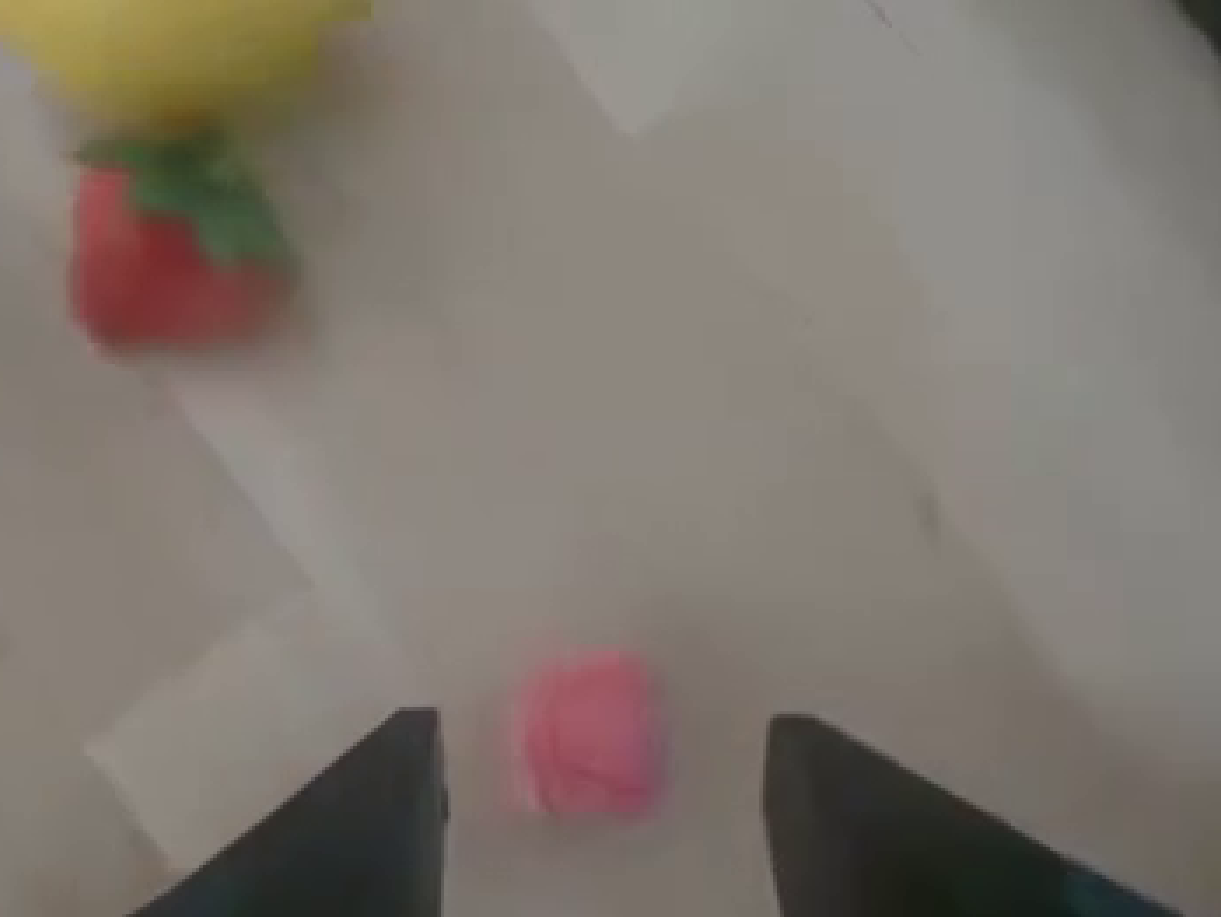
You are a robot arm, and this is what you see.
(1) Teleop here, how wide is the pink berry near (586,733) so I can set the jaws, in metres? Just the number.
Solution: 0.025
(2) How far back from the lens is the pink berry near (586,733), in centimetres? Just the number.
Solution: 19.1
